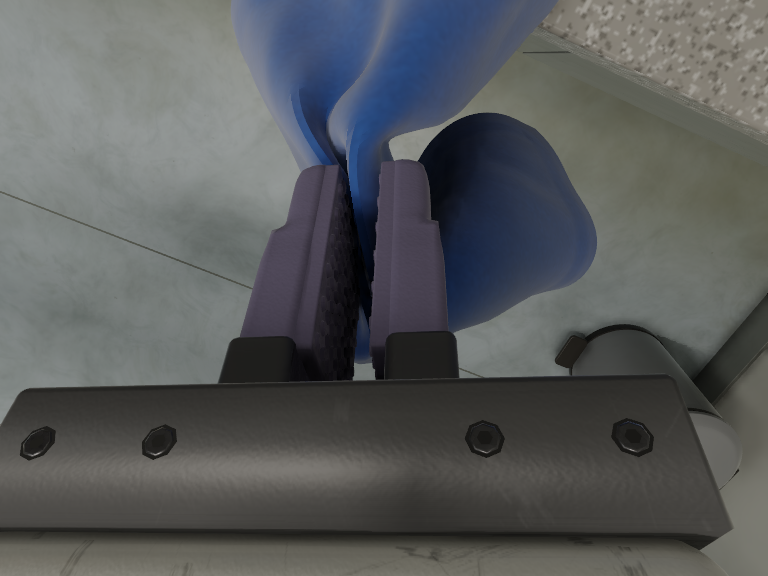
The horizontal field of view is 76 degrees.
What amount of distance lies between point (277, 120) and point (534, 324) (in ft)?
4.048

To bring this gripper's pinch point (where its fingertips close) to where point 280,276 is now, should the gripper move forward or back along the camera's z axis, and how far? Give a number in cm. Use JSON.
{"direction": "back", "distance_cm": 3.7}

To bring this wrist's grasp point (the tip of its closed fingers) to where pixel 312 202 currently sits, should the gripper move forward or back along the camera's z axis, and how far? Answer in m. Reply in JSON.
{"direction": "back", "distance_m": 0.024}

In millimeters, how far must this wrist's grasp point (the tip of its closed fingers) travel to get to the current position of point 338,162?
18

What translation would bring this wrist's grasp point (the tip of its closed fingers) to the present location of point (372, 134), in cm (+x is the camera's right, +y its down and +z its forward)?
(0.1, -1.7, -1.8)

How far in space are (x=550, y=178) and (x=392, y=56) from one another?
127mm

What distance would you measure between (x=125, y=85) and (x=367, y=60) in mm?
1206

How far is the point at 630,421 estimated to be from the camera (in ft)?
0.201

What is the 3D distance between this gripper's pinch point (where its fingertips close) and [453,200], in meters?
0.059

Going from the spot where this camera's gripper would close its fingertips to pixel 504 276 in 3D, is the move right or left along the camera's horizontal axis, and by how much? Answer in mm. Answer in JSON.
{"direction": "right", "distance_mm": 44}

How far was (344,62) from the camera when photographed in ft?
0.460

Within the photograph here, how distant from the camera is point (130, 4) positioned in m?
1.044

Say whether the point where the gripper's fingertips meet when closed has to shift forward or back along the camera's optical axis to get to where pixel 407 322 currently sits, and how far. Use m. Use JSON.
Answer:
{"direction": "back", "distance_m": 0.048}

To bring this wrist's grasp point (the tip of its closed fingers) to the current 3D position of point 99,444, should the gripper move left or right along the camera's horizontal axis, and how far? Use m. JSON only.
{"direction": "left", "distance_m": 0.035}

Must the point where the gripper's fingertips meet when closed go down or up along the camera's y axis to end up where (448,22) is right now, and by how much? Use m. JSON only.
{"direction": "up", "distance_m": 0.047}

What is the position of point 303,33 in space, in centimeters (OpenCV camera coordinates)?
(-2.4, -7.6, 14.6)

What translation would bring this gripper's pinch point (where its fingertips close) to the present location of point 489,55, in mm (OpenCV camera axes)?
(34, -50, 13)

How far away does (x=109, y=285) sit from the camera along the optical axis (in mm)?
1344

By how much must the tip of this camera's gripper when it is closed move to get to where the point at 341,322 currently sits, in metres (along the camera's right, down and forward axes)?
(-0.006, 0.025, -0.021)

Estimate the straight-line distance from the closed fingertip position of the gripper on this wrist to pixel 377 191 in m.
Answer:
0.013
